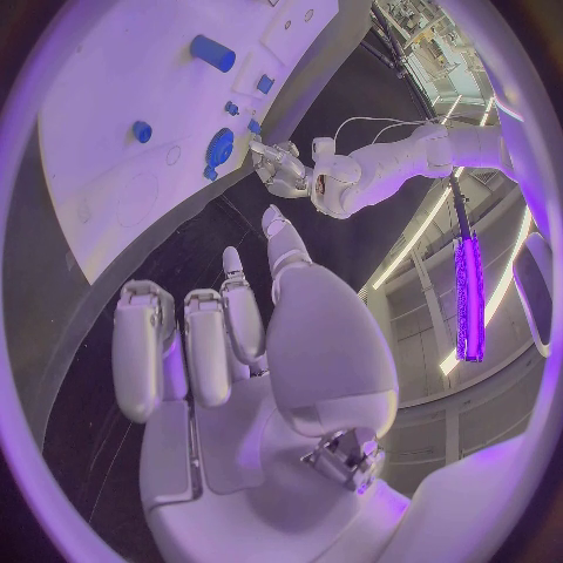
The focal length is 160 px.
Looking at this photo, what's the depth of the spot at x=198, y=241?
About 71.7 centimetres.
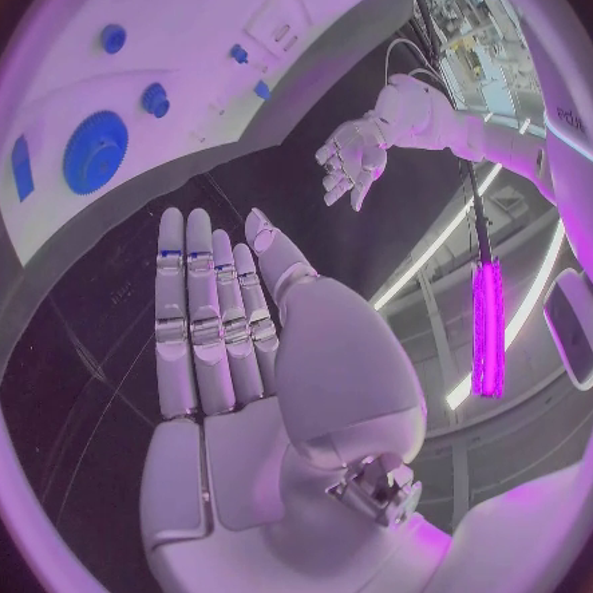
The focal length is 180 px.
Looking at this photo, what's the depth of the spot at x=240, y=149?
About 38.6 centimetres.
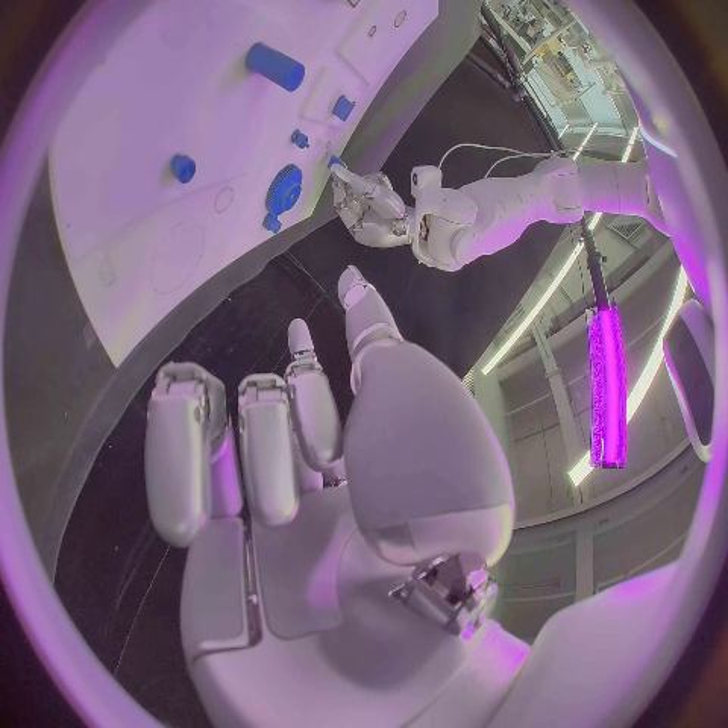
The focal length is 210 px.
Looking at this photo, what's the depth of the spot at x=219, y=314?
About 60.6 centimetres.
